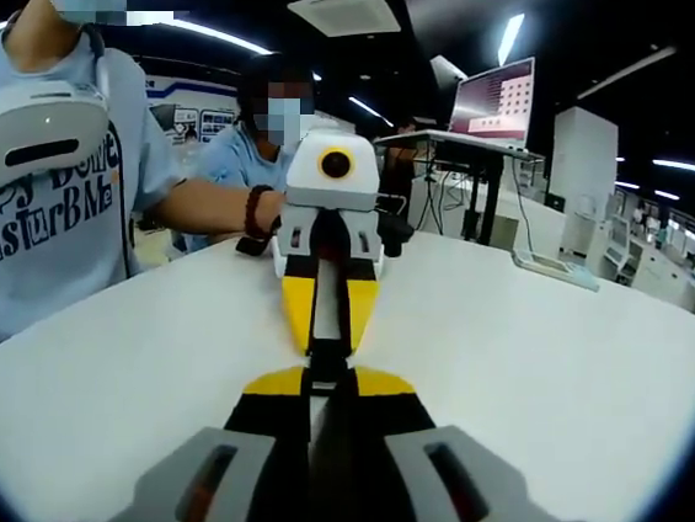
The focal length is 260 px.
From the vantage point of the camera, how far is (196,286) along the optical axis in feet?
0.656

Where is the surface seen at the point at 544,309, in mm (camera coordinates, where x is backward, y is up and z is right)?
(-204, -50, 201)

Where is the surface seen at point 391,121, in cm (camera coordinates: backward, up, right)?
(-491.7, 296.8, 98.4)

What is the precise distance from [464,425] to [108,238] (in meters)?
0.375

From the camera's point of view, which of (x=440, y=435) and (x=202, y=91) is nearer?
(x=440, y=435)

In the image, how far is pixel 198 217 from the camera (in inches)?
13.18

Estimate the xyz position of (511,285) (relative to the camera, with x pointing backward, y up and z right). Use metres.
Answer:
(-0.255, -0.028, 0.189)

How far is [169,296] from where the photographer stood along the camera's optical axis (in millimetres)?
179

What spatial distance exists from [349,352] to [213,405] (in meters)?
0.083

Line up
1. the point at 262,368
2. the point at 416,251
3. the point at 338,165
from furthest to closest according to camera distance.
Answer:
the point at 416,251
the point at 338,165
the point at 262,368

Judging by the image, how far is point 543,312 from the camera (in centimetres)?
20.0

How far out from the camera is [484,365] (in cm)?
14.0

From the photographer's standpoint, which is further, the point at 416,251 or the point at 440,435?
the point at 416,251

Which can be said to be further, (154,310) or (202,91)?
(202,91)

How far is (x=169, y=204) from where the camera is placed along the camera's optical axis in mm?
329

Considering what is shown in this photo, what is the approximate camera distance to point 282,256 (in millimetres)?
181

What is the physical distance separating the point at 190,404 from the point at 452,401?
13.4cm

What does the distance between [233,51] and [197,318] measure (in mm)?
4163

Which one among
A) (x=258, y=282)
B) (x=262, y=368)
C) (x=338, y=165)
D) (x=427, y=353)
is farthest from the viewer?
(x=258, y=282)

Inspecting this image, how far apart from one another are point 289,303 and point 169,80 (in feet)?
14.323

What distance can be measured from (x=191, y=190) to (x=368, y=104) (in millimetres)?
5660

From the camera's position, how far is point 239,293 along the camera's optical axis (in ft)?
0.660

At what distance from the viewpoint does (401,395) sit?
0.087 metres
